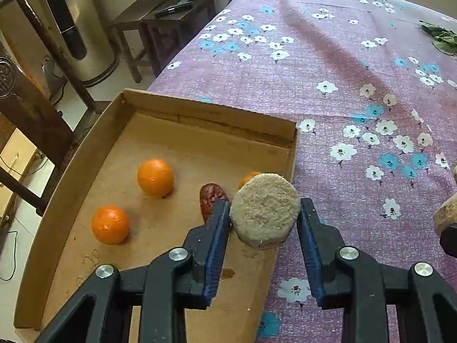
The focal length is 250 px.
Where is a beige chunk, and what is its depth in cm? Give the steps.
Position in the image: (265, 215)
Opposite edges: (246, 244), (282, 176)
Size in the image = √((282 − 246)² + (244 − 176)²) = 77 px
True size ≈ 3.4 cm
Depth = focal length × true size / size in the image = 250 × 3.4 / 77 = 11.0 cm
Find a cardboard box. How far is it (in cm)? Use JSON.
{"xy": [199, 114], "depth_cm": 25.2}
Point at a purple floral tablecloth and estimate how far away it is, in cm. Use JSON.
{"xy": [346, 77], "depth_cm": 32.0}
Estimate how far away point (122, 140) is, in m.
0.255
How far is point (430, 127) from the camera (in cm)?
27.1
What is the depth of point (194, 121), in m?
0.266
